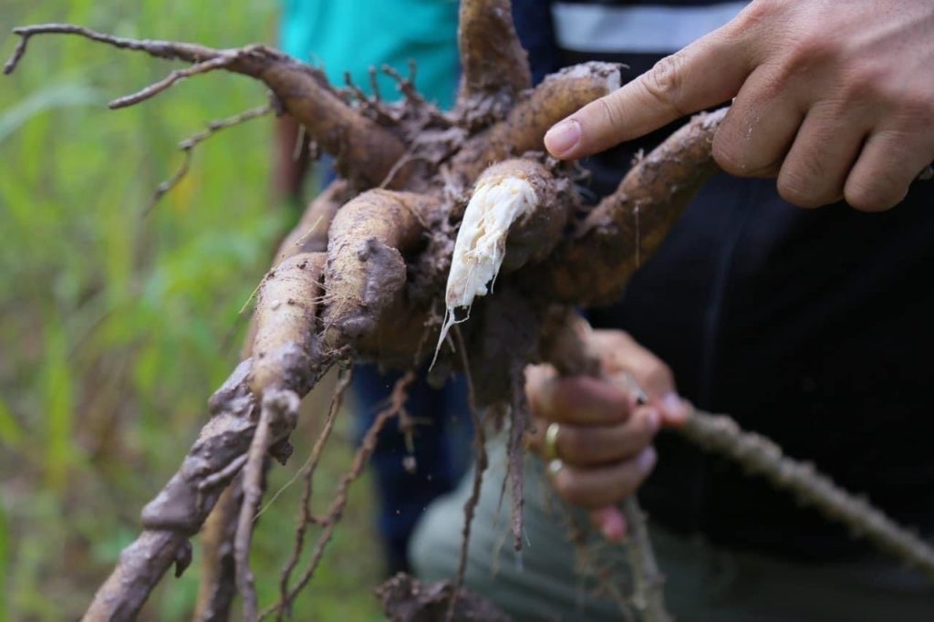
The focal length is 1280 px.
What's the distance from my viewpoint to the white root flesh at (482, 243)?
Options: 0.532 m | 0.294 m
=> 0.532 m
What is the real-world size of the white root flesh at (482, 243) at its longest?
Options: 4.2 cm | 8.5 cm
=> 8.5 cm
